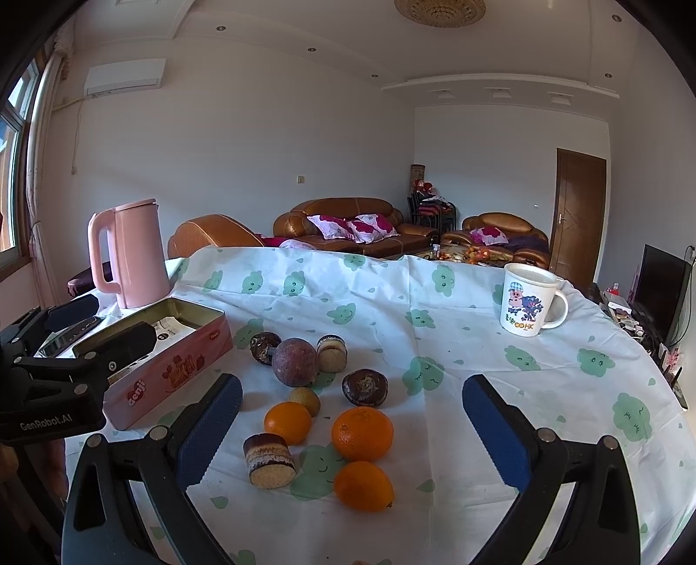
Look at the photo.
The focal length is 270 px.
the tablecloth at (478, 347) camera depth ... 33.1 cm
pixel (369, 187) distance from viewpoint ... 377.0 cm
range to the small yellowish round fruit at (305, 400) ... 22.0 cm
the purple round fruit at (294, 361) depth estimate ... 24.1 cm
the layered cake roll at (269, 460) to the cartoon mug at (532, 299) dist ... 38.4 cm
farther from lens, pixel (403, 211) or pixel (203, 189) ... pixel (403, 211)
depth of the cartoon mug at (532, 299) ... 32.9 cm
